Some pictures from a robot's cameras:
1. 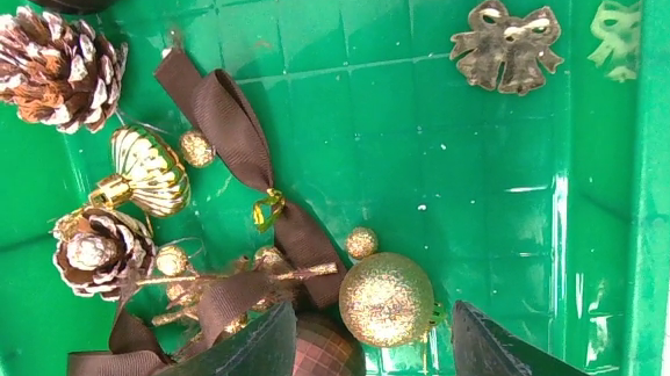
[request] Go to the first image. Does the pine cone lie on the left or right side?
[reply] Left.
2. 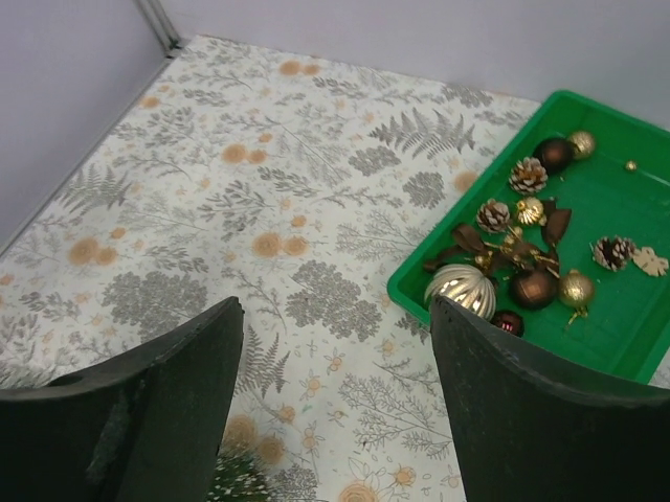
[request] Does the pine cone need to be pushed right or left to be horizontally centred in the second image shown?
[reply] Left.
